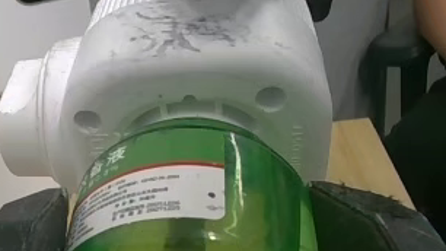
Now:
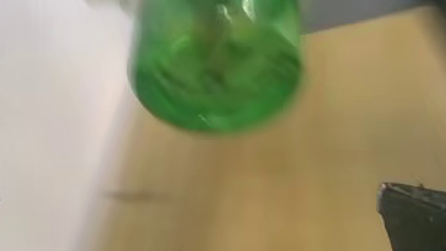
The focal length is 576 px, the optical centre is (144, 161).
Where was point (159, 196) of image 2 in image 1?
out of view
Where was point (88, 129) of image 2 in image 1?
hidden
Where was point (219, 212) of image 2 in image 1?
out of view
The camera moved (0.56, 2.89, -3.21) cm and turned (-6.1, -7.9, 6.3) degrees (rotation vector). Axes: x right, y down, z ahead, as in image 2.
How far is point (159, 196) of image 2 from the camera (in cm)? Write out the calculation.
Same point in image 1: out of view, so can't triangulate
Depth by eye: about 44.4 cm
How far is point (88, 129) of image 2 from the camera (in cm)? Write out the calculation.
Same point in image 1: hidden, so can't triangulate
Depth by eye: about 44.2 cm
